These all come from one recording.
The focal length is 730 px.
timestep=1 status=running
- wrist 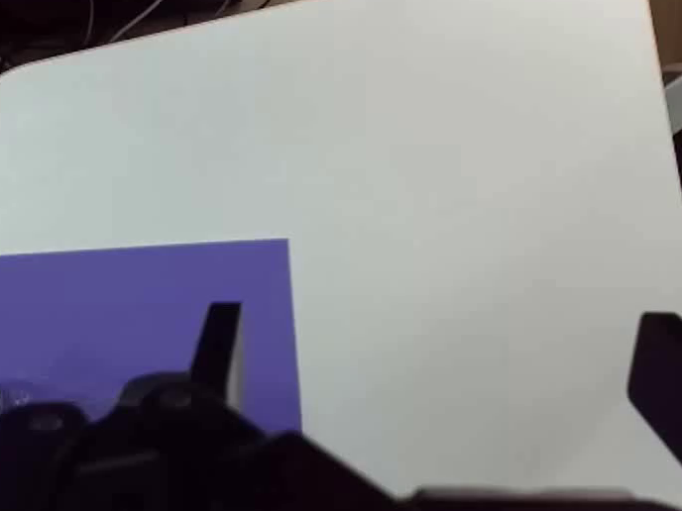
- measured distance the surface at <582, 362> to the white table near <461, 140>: 21.0 centimetres
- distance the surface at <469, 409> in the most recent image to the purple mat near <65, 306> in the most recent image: 32.3 centimetres
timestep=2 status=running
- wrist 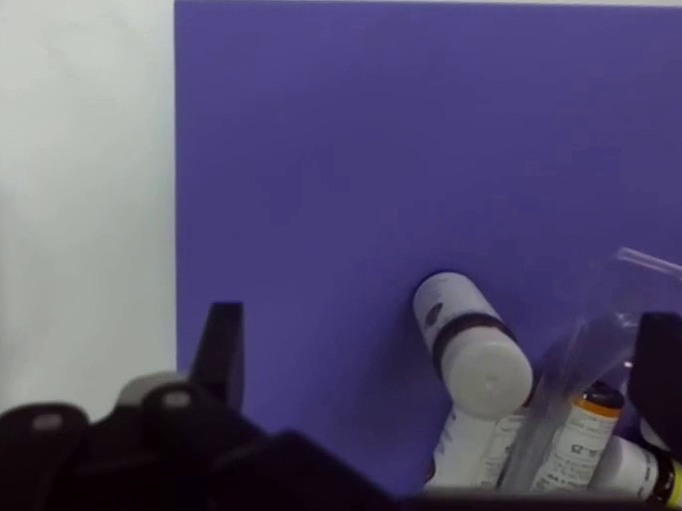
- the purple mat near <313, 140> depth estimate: 25.6 centimetres
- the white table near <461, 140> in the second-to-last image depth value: 56.3 centimetres
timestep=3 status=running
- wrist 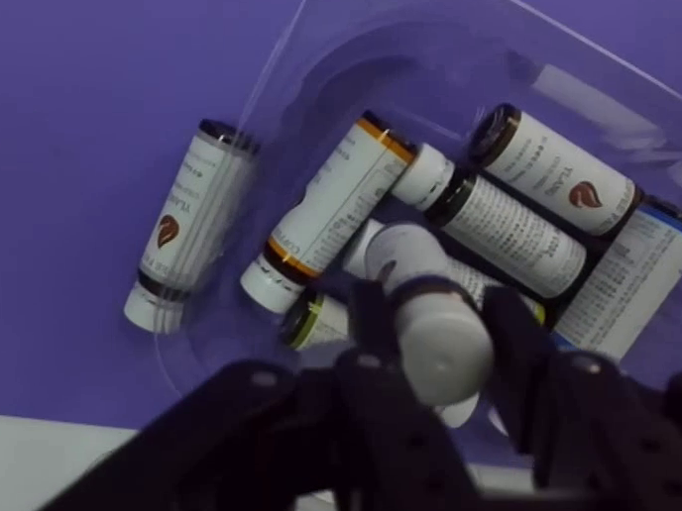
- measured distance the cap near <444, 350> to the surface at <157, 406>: 17.8 centimetres
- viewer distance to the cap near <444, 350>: 15.6 centimetres
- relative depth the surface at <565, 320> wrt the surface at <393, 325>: 10.7 centimetres
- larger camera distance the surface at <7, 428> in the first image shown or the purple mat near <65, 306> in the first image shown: the purple mat near <65, 306> in the first image shown
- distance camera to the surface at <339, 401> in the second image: 27.7 centimetres
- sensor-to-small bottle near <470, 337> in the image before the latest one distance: 19.7 centimetres
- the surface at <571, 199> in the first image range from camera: 58.6 centimetres
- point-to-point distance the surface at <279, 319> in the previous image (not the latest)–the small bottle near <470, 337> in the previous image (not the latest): 9.3 centimetres
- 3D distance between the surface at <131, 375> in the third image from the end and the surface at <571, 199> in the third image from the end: 36.8 centimetres
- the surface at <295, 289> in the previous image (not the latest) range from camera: 26.8 centimetres
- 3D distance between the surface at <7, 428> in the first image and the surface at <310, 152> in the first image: 45.2 centimetres
